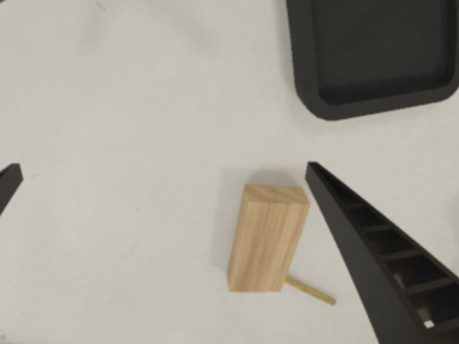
In the gripper's forward direction, the gap from the tips to the tray at (375, 18) measures 4.3 centimeters.
The lateral and vertical move bringing the gripper in line with the tray at (375, 18) is 9.5 centimeters to the right and 5.2 centimeters up.
My fingers reach the driver bit once I move 8.8 centimeters to the right, 11.8 centimeters down and 4.2 centimeters forward.
I need to move sideways to line up with the block at (266, 237), and the move is 4.9 centimeters to the right.
